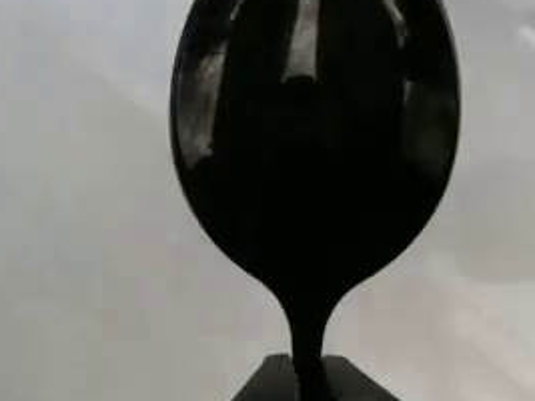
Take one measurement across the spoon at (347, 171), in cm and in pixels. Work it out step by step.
Actual size ≈ 3.9 cm
Edges: (177, 171), (449, 171)
Apparent size = 449 - 177 = 272 px
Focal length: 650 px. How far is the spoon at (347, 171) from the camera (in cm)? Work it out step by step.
Distance from the camera = focal length * actual size / apparent size = 650 * 3.9 / 272 = 9.3 cm
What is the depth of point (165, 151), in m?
0.19
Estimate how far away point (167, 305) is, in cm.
20.2
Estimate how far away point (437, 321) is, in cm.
19.1
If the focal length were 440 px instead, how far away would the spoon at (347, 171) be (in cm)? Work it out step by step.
Distance from the camera = focal length * actual size / apparent size = 440 * 3.9 / 272 = 6.3 cm
